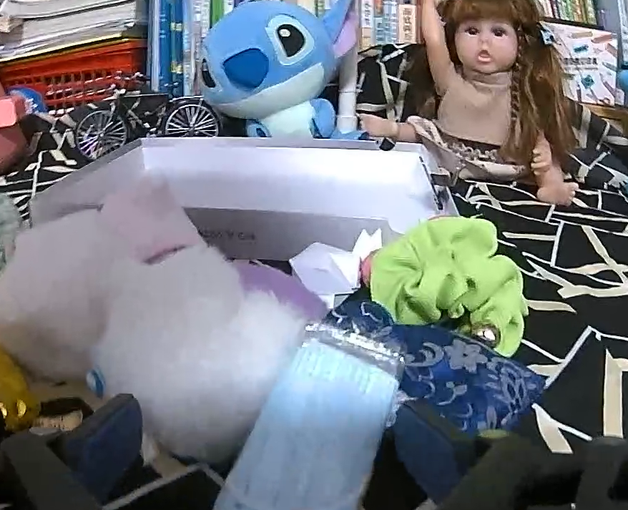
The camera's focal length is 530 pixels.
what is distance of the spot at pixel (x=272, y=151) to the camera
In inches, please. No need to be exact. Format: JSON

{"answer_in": 21}

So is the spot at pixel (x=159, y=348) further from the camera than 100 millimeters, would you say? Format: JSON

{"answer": true}

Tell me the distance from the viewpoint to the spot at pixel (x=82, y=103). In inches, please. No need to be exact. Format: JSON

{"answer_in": 25}

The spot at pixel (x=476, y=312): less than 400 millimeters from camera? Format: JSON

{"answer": true}

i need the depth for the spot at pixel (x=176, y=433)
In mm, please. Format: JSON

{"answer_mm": 172}

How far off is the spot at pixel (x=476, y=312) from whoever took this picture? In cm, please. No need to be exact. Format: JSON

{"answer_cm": 24}

